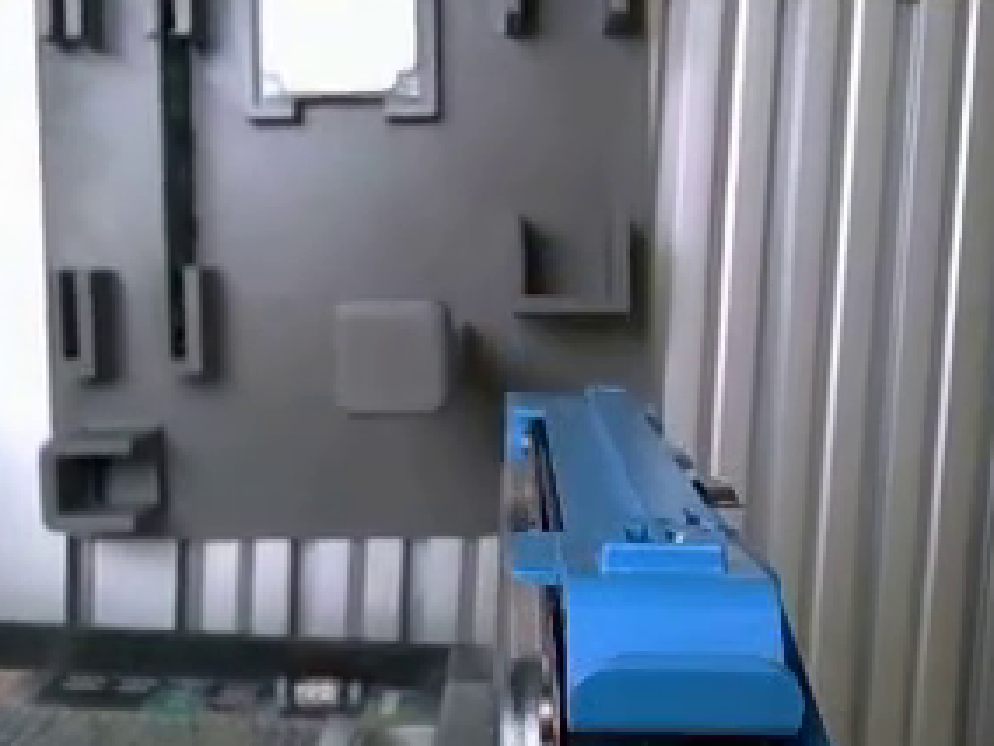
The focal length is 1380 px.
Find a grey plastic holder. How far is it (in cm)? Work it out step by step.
Position in the image: (348, 162)
Opposite edges: (46, 221), (645, 213)
Apparent size = √((645 − 46)² + (221 − 213)²) = 599 px
True size ≈ 20.4 cm
Depth = focal length × true size ÷ apparent size = 1380 × 20.4 ÷ 599 = 47.0 cm
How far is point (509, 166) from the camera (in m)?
0.468
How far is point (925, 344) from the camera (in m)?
0.480
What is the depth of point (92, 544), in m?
0.484
